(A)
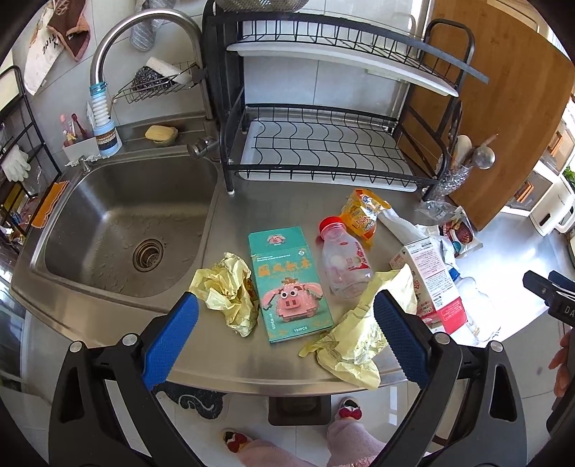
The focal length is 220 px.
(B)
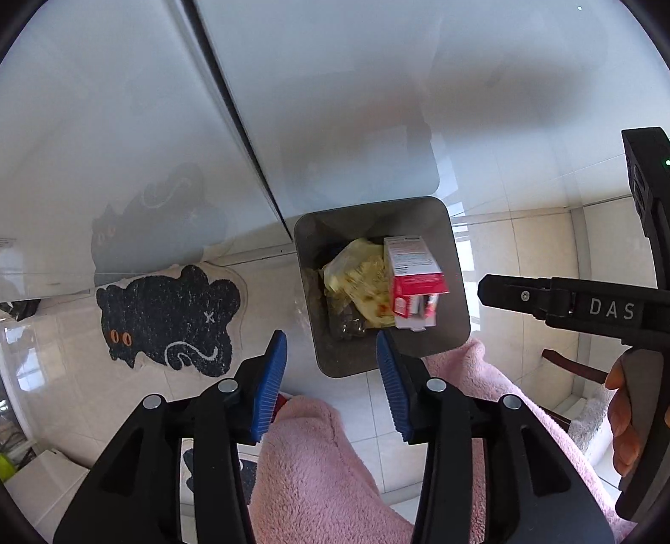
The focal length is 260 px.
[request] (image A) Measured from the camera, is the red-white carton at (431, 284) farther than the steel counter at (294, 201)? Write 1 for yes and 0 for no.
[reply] 0
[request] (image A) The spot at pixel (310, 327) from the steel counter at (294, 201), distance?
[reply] 231 mm
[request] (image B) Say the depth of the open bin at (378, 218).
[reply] 359 mm
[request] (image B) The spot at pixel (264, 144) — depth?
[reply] 120 mm
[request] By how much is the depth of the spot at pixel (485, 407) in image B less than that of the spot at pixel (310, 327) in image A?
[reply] 176 mm
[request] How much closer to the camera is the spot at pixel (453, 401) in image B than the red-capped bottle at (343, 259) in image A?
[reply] 210 mm
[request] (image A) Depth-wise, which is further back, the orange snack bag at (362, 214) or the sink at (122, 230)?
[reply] The sink
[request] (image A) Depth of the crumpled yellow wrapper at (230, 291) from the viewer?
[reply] 258 mm
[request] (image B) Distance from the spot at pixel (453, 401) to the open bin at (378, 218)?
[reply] 317 mm
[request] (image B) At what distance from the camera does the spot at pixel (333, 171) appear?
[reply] 183 mm
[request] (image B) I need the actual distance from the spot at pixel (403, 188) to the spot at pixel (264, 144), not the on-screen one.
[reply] 178 mm
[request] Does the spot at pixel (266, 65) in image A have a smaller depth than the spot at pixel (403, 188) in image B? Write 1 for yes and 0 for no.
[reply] 0
